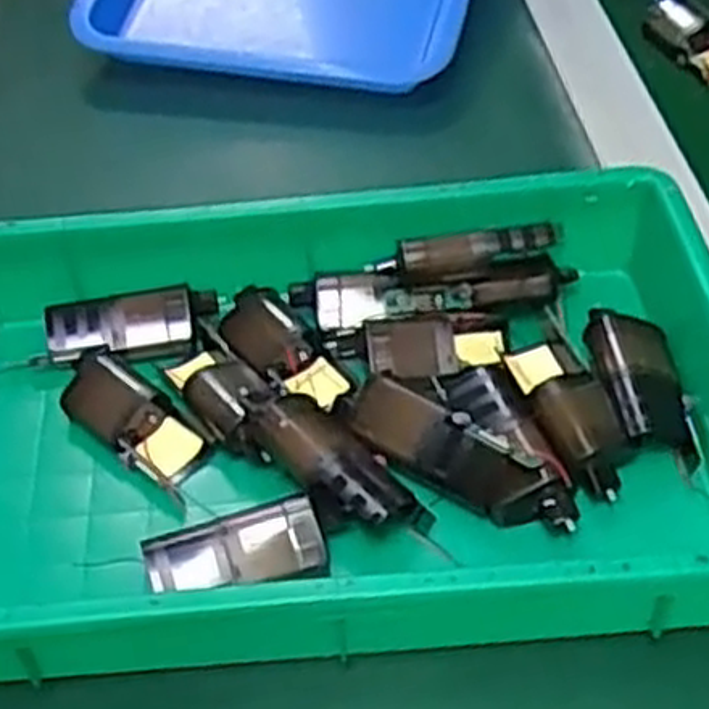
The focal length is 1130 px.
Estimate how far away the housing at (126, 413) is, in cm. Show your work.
Edges: (74, 368), (197, 467)
True size ≈ 7.6 cm
Size in pixels = sqrt((197 - 74)^2 + (467 - 368)^2) = 158 px
Depth = focal length * true size / size in pixels = 1130 * 7.6 / 158 = 54.4 cm
